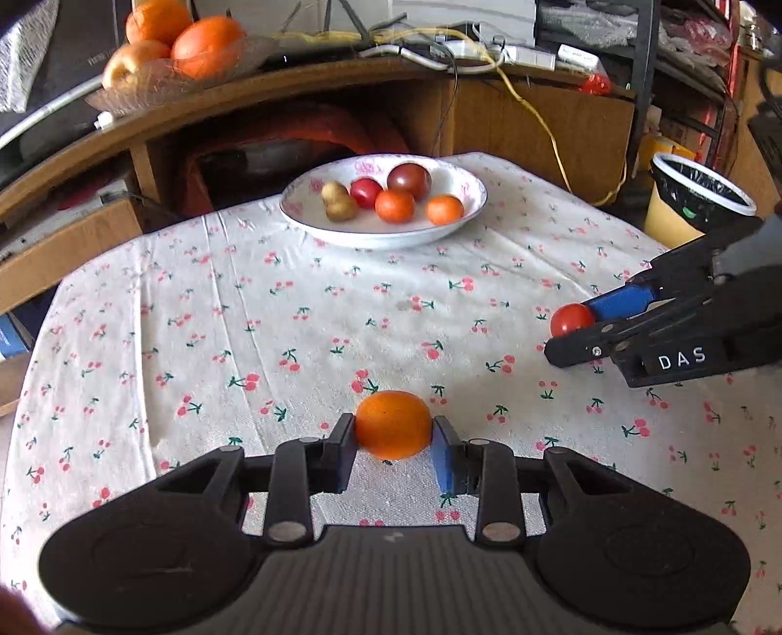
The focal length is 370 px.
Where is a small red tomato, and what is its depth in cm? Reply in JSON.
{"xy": [365, 190], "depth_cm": 32.2}
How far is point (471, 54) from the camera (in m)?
0.49
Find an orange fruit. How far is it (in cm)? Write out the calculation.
Position in the image: (392, 419)
Edges: (393, 391), (393, 459)
Span in pixels = 459 - 391 = 68 px
Real span: about 2.8 cm
Distance from the camera = focal length * real span / span in pixels = 370 * 2.8 / 68 = 15.2 cm
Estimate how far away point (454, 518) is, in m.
0.14
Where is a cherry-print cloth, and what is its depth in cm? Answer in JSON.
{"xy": [218, 329], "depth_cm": 22.5}
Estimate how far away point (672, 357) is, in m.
0.11
